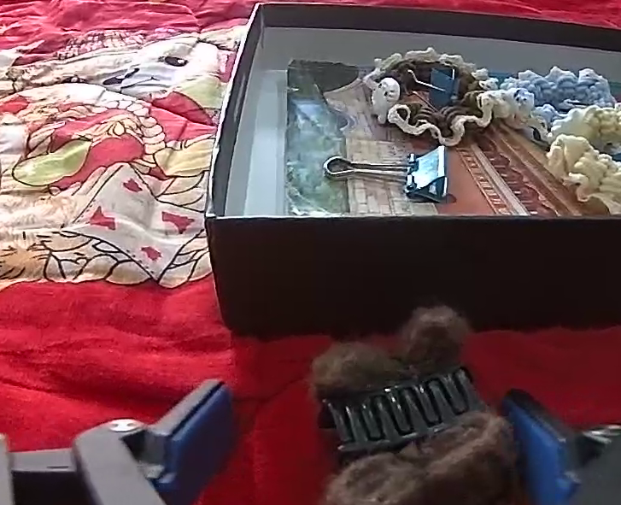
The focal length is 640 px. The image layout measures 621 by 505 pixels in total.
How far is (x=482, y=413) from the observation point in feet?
0.43

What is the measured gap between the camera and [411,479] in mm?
122

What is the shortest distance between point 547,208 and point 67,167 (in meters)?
0.20

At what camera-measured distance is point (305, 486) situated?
0.480 ft

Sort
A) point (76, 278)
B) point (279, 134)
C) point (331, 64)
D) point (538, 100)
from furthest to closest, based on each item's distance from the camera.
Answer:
point (331, 64) → point (538, 100) → point (279, 134) → point (76, 278)

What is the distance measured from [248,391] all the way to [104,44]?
0.31 metres

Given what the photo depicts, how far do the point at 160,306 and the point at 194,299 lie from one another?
1.1 cm

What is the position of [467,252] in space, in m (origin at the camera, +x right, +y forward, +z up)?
(0.043, 0.170, 0.000)

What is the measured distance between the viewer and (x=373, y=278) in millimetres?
175

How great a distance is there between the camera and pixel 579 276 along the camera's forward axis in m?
0.18

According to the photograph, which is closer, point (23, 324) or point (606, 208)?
point (23, 324)

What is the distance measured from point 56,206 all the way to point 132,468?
0.575 feet

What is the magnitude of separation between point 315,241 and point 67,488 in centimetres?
9.3

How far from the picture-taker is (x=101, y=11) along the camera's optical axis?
449 mm

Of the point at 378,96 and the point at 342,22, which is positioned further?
the point at 342,22

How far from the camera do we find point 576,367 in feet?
0.58

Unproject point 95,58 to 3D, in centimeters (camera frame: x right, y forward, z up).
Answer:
(-13.8, 37.4, 12.1)

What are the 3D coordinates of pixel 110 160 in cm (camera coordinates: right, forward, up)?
(-8.7, 26.5, 3.9)

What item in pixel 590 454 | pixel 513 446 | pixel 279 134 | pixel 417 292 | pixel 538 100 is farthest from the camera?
pixel 538 100

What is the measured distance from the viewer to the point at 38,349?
0.18 metres

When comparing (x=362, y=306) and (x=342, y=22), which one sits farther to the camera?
(x=342, y=22)

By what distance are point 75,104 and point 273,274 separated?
201 mm

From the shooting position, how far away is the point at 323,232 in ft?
0.54
